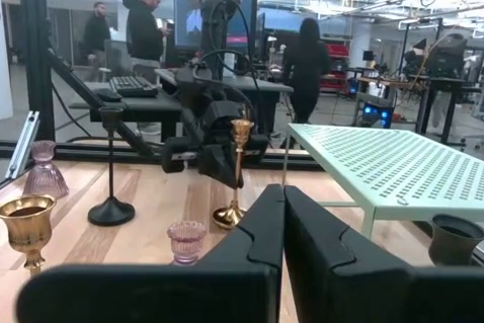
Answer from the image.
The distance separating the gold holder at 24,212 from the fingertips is 195 mm.
